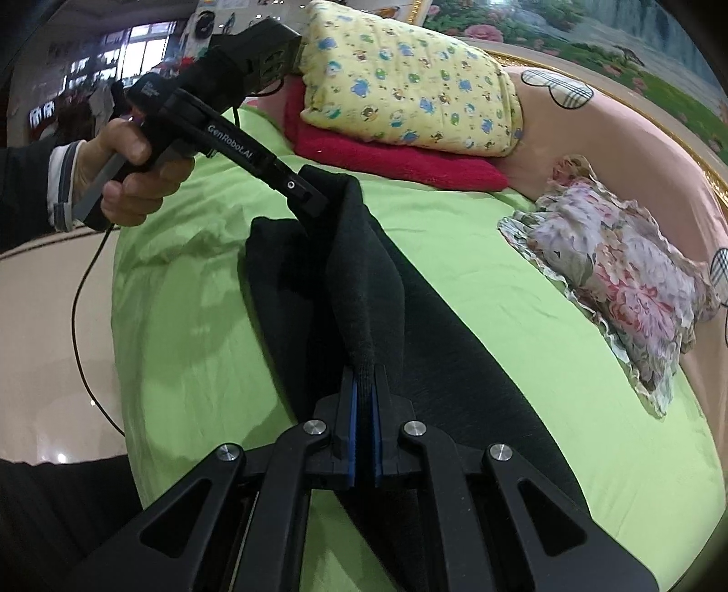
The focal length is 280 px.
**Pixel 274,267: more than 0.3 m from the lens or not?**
Nope.

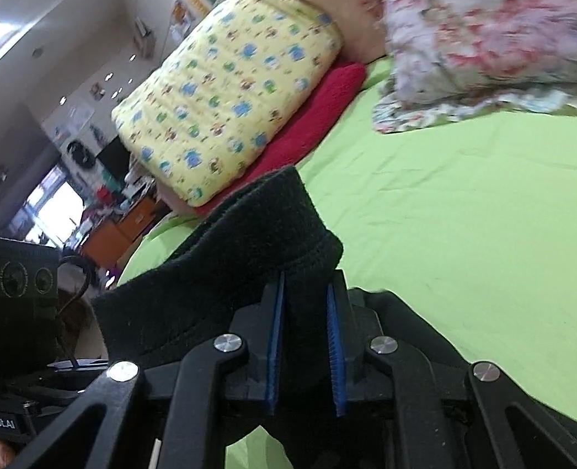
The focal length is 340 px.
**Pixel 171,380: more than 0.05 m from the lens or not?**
Yep.

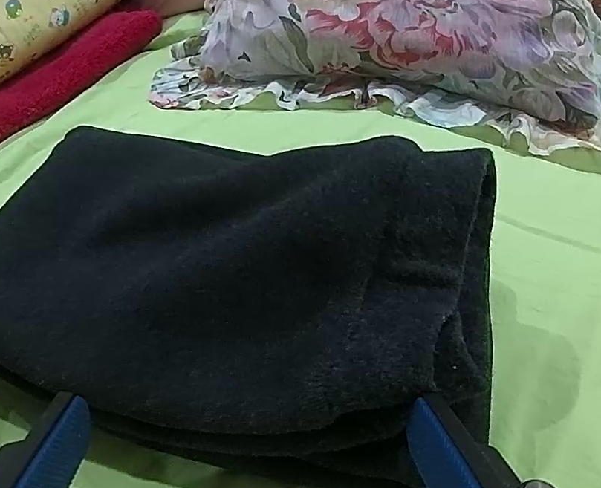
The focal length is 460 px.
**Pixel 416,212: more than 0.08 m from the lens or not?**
Yep.

